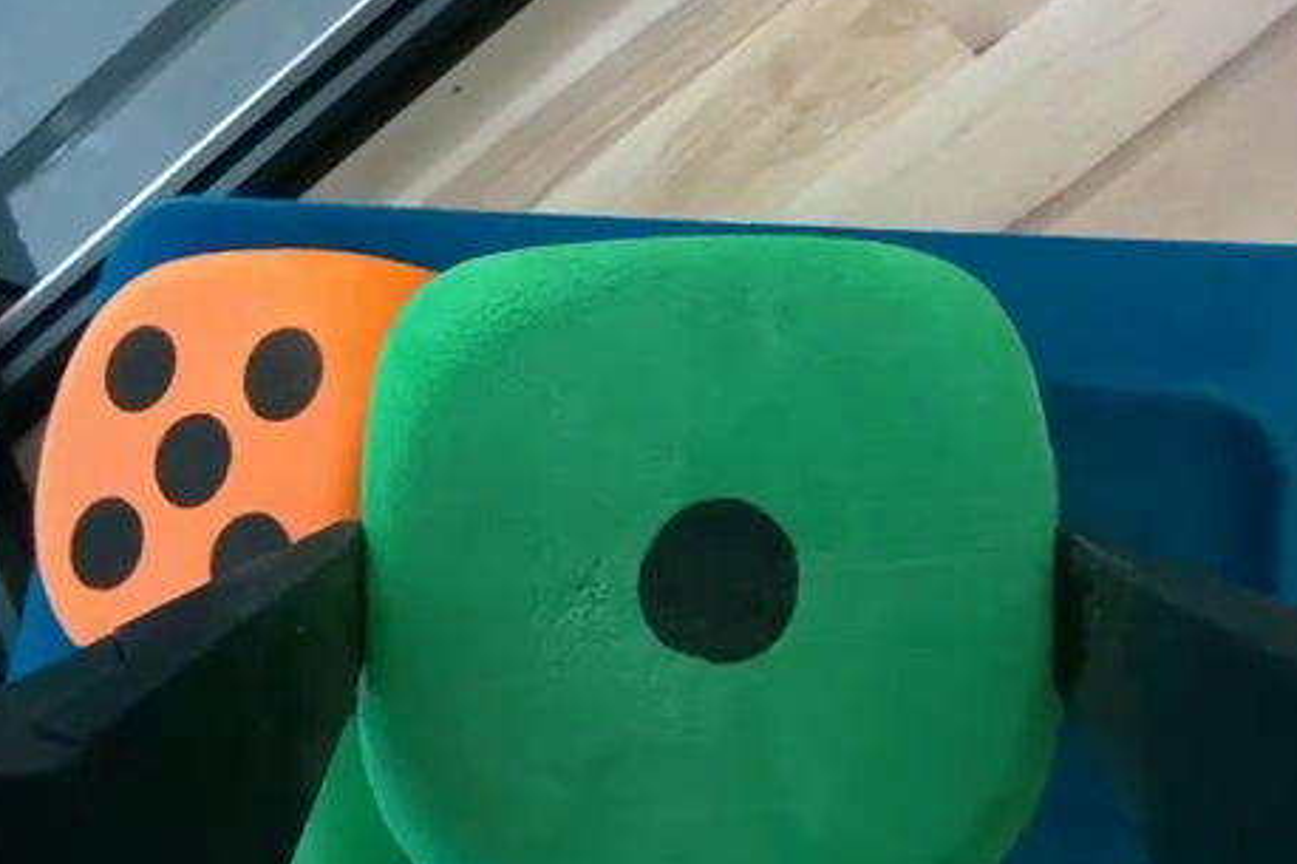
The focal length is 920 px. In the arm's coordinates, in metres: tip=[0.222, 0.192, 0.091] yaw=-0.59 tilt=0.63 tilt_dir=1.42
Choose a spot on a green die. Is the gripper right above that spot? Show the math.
Green die: pixel (700, 616)
Spot straight below the gripper: (707, 552)
Offset right in the picture ≈ 0.002 m
Offset up in the picture ≈ -0.007 m
Picture right, in the arm's axes = (cos(yaw), sin(yaw)) = (cos(-0.59), sin(-0.59)) = (0.831, -0.556)
Picture up, in the arm's axes = (-sin(yaw), cos(yaw)) = (0.556, 0.831)
Move = offset right × picture right + offset up × picture up = 0.002 × (0.831, -0.556) + (-0.007) × (0.556, 0.831) = (-0.002, -0.007) m
New position = tip + move = (0.222, 0.192) + (-0.002, -0.007) = (0.220, 0.185) m
Length of the move = √((-0.002)² + (-0.007)²) = 0.007 m
Lined up (within 0.02 m)? 0.007 < 0.02, so yes
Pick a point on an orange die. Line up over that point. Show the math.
Orange die: pixel (205, 443)
Spot straight below the gripper: (707, 552)
Offset right in the picture ≈ -0.095 m
Offset up in the picture ≈ 0.022 m
Picture right, in the arm's axes = (cos(yaw), sin(yaw)) = (cos(-0.59), sin(-0.59)) = (0.831, -0.556)
Picture up, in the arm's axes = (-sin(yaw), cos(yaw)) = (0.556, 0.831)
Move = offset right × picture right + offset up × picture up = -0.095 × (0.831, -0.556) + 0.022 × (0.556, 0.831) = (-0.067, 0.071) m
New position = tip + move = (0.222, 0.192) + (-0.067, 0.071) = (0.155, 0.263) m
Length of the move = √((-0.067)² + 0.071²) = 0.098 m
Lined up before the move (within 0.02 m)? 0.098 ≥ 0.02, so no
